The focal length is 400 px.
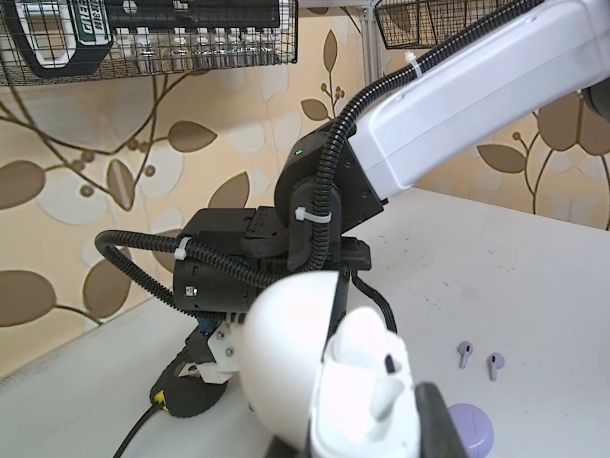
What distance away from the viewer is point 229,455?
42.3cm

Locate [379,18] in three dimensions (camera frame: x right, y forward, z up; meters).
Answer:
(0.173, 0.865, 0.460)

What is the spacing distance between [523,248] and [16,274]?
0.74 metres

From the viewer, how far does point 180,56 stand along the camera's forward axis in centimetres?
49.3

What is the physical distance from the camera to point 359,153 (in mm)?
244

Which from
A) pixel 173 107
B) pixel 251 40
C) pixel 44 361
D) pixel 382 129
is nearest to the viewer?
pixel 382 129

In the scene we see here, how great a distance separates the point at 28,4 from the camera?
0.40m

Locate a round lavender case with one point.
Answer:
(472, 433)

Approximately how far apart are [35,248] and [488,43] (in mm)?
614

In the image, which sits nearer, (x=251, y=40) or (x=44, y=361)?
(x=251, y=40)

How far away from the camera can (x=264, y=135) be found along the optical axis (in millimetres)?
795

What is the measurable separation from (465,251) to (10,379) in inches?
25.56

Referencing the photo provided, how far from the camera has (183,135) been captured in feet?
2.26

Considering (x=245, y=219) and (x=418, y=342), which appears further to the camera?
(x=418, y=342)

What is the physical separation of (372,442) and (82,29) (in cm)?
48.6

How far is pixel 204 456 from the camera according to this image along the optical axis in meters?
0.43

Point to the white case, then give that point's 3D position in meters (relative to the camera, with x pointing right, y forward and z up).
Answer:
[366,436], at (0.011, 0.072, -0.033)

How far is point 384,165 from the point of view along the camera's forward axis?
246 millimetres

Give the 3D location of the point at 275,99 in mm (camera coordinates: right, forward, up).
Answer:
(-54, 793, 246)
